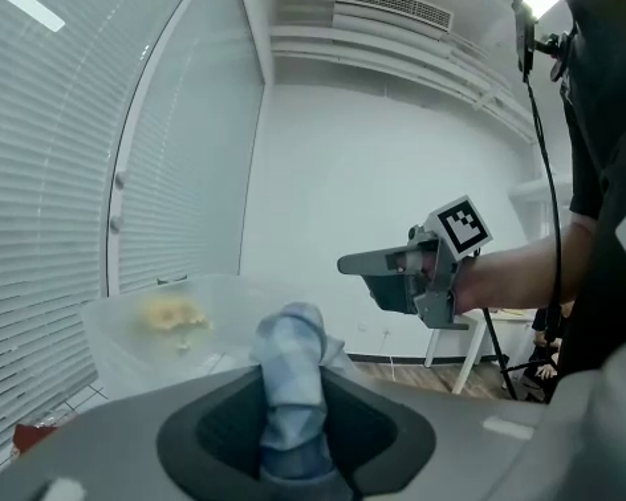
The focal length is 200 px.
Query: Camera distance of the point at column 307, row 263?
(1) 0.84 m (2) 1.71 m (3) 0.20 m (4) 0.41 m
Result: 2
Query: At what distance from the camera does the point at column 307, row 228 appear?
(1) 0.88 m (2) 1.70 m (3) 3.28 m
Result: 2
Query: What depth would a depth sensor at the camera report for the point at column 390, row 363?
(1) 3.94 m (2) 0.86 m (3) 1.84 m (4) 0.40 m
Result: 3
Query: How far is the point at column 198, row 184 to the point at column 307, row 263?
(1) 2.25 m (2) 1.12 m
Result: 2
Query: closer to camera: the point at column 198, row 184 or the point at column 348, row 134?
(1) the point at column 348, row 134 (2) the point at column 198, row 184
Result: 2
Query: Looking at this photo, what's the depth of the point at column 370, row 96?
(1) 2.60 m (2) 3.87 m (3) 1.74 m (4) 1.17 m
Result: 3
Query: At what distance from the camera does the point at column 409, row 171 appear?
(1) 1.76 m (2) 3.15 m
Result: 1
